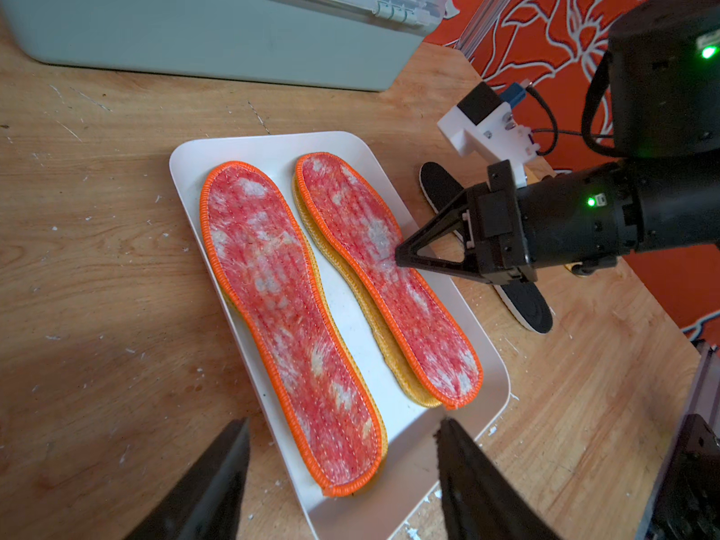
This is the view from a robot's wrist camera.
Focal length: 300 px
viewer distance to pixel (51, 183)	19 centimetres
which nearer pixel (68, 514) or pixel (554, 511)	pixel (68, 514)
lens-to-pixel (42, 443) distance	14 centimetres
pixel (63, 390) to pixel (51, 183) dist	13 centimetres
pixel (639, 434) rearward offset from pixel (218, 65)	8 centimetres
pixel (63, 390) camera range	15 centimetres
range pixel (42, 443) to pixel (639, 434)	53 centimetres
